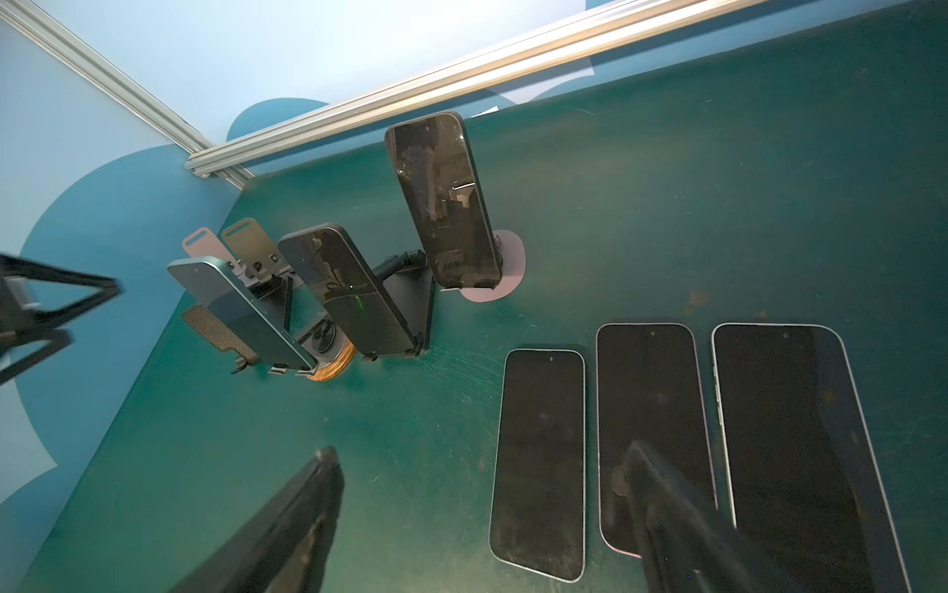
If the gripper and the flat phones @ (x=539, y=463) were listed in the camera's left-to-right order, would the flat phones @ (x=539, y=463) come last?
yes
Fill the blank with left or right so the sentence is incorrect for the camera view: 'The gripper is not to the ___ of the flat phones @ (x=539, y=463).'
left
